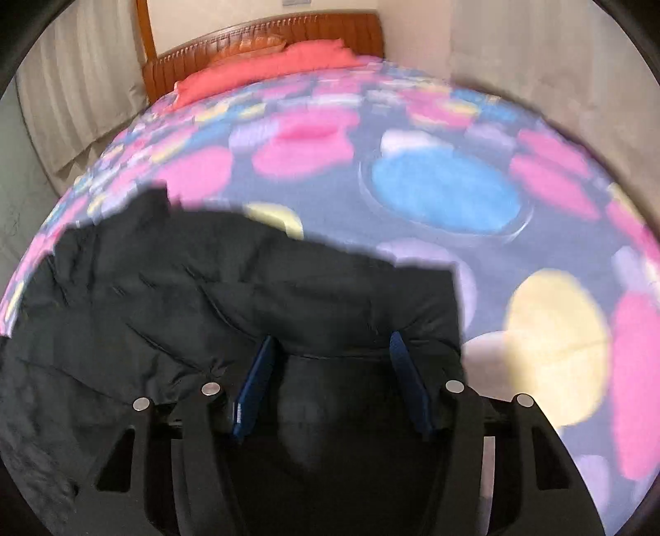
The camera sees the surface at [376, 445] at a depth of 0.083 metres.
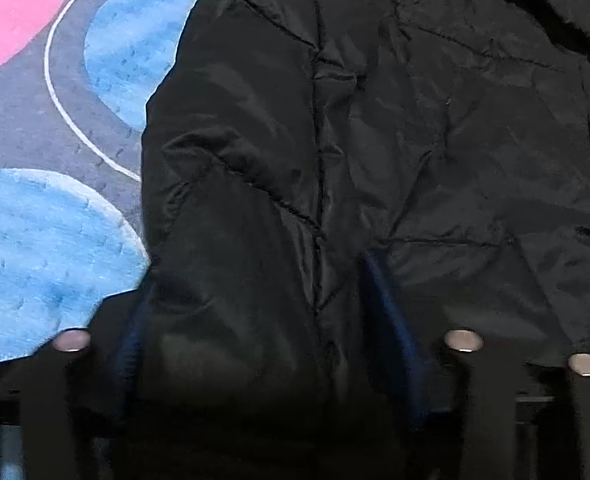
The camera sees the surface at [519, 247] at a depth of 0.137 metres.
